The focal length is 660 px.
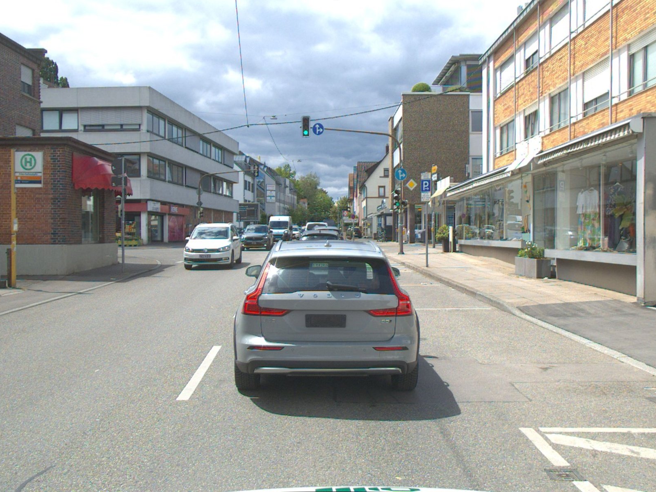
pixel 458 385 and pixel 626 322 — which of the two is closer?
pixel 458 385

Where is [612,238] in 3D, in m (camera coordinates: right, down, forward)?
(6.56, -0.17, 15.21)

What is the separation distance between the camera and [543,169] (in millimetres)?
18915

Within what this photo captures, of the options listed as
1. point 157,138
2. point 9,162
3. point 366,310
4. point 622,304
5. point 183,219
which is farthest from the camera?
point 183,219

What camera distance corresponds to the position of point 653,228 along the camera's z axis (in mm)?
12293

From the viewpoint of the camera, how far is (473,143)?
50.5 meters

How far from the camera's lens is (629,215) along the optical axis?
14456mm

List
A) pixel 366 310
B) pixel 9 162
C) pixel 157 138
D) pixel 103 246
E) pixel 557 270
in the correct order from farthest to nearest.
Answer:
pixel 157 138 > pixel 103 246 > pixel 9 162 > pixel 557 270 > pixel 366 310

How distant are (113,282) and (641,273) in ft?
47.4

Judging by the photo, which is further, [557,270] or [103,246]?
[103,246]

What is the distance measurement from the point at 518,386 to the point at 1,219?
62.2 ft

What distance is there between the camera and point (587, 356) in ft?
27.7

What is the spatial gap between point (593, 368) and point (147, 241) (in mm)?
50502

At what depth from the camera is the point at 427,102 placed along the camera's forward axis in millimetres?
50173

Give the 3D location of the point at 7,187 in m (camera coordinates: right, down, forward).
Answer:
(-10.25, -1.78, 21.21)

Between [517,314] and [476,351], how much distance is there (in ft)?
13.2

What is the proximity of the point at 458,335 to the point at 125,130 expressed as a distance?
49703 millimetres

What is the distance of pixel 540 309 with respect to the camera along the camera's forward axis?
1256 cm

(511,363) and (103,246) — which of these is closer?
(511,363)

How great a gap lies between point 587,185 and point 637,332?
8818 millimetres

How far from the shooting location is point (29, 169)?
1756 cm

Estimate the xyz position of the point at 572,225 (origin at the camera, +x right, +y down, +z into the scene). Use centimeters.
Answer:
(661, -53, 1782)

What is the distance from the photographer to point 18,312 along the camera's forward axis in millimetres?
13353
